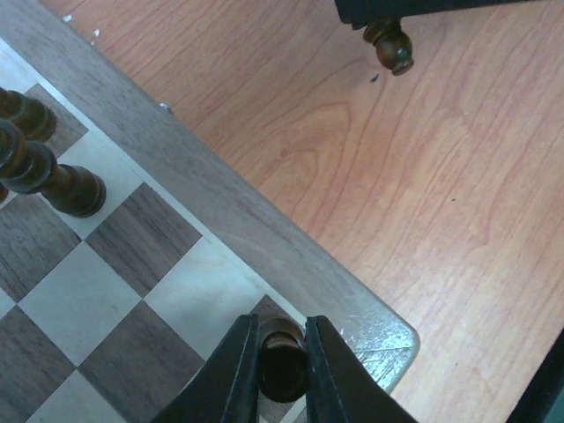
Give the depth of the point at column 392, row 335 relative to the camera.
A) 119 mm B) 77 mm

A)

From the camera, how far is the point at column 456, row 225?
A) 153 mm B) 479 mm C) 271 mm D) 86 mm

A)

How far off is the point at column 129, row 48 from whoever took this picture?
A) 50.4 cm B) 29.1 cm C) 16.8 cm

C)

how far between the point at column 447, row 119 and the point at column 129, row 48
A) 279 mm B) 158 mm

B)

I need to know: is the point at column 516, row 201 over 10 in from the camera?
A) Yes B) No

B)

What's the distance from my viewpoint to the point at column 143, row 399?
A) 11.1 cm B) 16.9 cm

A)

